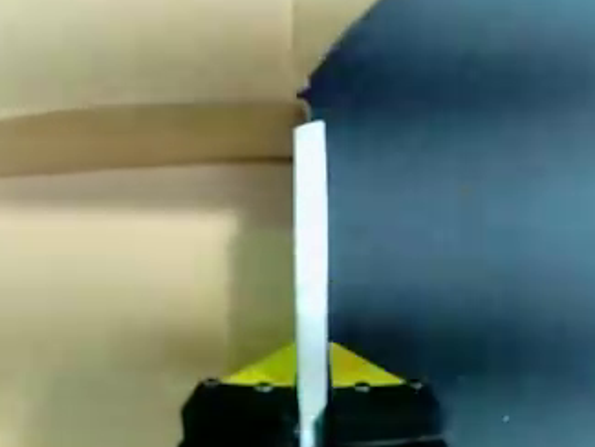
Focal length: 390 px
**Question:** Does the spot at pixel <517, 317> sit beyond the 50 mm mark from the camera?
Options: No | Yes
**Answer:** Yes

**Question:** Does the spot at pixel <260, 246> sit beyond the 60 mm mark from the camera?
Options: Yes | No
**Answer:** Yes

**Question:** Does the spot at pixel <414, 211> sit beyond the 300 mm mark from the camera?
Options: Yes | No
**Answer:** No

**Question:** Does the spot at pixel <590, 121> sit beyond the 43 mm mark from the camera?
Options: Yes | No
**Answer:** Yes

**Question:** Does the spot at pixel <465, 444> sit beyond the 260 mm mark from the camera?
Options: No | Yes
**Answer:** No

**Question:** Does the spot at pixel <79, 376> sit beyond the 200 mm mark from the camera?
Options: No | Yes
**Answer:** No

